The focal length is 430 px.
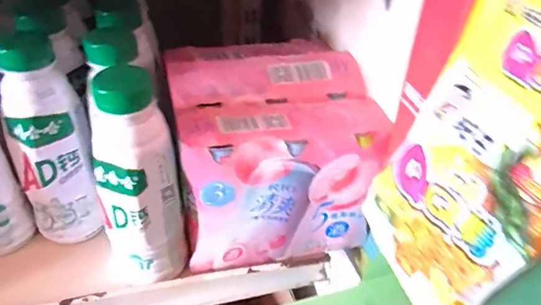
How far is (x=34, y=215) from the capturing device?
41.4 centimetres

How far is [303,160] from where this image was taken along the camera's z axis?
34.2cm

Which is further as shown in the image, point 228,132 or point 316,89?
point 316,89

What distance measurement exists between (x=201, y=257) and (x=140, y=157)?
12.9 centimetres

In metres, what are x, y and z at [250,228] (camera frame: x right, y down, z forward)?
(-0.017, 0.066, 0.375)

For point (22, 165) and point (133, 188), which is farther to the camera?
point (22, 165)

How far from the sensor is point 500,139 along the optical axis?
0.590 ft

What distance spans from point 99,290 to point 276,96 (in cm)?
22.3

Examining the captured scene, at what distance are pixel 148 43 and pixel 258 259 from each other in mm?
230

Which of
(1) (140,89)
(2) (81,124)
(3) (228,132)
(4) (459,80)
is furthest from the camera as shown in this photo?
(2) (81,124)

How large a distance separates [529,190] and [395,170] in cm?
7.0

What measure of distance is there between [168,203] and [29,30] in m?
0.174

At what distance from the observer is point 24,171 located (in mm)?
370

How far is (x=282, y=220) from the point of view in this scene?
1.234 feet

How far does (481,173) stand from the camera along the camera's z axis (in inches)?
7.16

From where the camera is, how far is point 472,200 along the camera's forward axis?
184 millimetres

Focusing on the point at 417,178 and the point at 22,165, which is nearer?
the point at 417,178

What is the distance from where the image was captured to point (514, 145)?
0.174 meters

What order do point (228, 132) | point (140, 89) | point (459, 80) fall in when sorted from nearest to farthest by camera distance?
point (459, 80) < point (140, 89) < point (228, 132)

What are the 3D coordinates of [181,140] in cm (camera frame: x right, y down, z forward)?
(-6.6, -0.9, 32.4)

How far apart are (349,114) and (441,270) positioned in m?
0.194

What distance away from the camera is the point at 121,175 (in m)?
0.307

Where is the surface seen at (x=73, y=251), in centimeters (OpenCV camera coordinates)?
(-18.6, 9.3, 41.0)
